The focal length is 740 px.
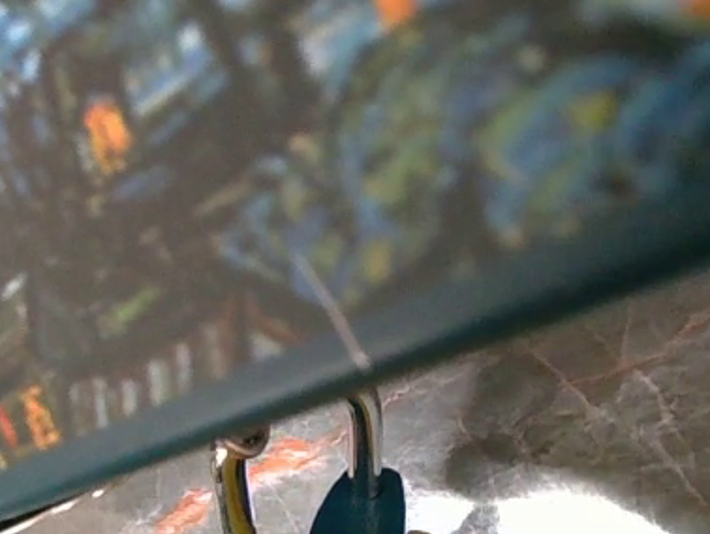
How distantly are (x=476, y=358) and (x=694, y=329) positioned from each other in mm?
30

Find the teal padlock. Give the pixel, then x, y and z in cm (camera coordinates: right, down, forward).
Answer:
[357,527], at (0.0, 3.2, 8.7)

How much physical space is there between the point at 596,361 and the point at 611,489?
19 mm

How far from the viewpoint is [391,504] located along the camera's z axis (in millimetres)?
92

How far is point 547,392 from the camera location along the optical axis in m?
0.103

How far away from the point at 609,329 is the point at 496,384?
0.74 inches

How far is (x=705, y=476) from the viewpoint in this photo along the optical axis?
0.307 ft

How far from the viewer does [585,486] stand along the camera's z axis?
0.337 feet

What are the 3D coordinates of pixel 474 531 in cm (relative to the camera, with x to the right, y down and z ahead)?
(1.9, 4.2, 11.4)

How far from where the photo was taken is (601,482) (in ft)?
0.333

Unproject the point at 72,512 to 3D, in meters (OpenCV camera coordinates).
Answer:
(-0.069, 0.059, 0.174)

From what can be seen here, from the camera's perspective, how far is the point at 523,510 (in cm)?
10.9

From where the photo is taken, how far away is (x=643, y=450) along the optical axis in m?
0.098

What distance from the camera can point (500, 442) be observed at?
109 mm
